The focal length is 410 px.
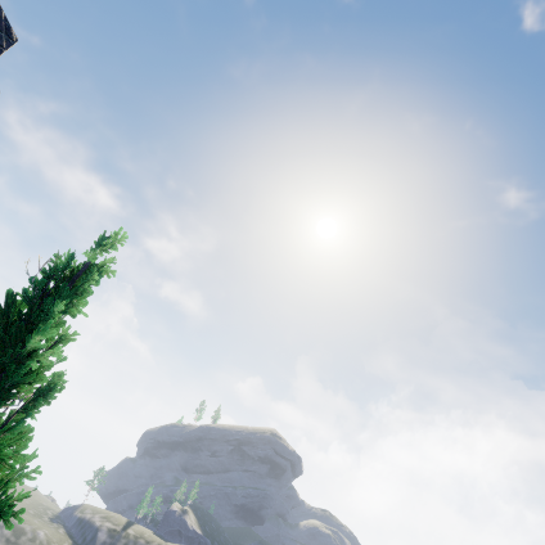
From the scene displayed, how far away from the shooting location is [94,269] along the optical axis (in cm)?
497

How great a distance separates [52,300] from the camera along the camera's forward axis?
443 cm

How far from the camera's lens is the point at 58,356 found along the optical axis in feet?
14.0

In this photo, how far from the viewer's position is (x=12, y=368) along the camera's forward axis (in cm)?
408

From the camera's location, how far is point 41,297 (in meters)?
4.68

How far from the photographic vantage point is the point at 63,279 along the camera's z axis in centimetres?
497

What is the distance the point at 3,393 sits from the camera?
4.08 m

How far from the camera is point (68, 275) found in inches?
201
